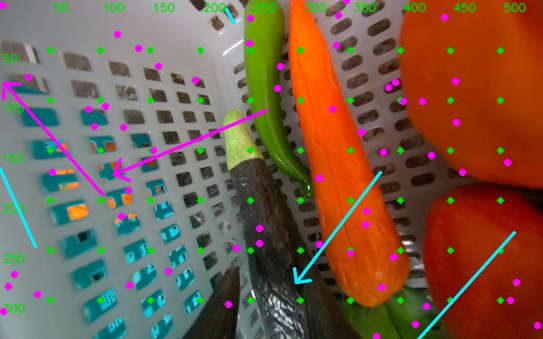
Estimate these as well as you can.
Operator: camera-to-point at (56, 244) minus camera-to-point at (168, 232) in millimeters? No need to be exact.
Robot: -26 mm
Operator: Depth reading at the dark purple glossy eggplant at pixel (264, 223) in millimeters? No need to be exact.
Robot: 97 mm
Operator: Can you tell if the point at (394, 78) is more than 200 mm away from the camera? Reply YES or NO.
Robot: NO
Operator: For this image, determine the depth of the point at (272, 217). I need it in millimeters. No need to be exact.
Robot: 99 mm
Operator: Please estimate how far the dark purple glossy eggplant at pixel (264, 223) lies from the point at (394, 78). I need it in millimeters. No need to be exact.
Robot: 96 mm
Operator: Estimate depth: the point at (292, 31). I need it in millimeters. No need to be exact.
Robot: 93 mm
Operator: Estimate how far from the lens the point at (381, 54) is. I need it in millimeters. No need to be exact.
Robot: 97 mm
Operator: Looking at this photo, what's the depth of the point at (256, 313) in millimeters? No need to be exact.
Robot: 112 mm
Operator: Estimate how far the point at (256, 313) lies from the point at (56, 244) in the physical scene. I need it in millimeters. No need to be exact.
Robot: 98 mm
